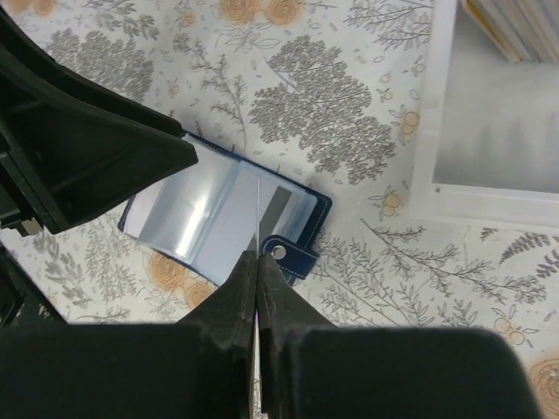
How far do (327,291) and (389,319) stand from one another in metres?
0.05

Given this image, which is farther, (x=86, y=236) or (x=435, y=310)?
(x=86, y=236)

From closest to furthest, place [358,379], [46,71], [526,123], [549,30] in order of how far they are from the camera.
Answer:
1. [358,379]
2. [46,71]
3. [549,30]
4. [526,123]

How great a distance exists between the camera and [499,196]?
0.702 feet

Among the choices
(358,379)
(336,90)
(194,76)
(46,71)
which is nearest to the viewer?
(358,379)

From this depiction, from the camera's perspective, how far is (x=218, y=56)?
1.070 feet

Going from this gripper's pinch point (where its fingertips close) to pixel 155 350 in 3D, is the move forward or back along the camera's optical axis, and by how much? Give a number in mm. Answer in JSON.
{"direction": "back", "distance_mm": 117}

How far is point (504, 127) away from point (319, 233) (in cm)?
14.2

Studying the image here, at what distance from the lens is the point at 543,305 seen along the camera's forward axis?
241 millimetres

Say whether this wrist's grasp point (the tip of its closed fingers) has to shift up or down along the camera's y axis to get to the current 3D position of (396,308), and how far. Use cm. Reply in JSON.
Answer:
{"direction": "down", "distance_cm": 4.9}

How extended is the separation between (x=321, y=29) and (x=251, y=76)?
0.217ft

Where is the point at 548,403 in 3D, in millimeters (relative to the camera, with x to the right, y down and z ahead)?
(164, 119, 235)

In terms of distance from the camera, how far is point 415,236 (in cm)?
26.6

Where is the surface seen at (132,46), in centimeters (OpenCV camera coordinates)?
(-14.1, -15.6, 35.5)

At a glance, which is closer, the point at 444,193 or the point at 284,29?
the point at 444,193

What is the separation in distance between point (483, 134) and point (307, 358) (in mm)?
271

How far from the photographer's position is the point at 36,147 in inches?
6.61

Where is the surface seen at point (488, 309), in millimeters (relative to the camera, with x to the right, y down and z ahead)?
(135, 65, 249)

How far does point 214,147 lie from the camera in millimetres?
310

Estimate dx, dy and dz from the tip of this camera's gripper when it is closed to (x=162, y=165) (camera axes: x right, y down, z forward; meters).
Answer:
(-0.056, -0.044, 0.056)

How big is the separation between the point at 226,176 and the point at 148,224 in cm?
8.4

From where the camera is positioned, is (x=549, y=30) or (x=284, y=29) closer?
(x=549, y=30)

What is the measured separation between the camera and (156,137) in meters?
0.20

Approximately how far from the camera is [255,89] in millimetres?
313

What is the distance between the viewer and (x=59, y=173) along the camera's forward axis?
0.580ft

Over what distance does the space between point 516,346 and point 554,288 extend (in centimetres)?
4.3

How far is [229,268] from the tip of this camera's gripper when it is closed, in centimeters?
15.0
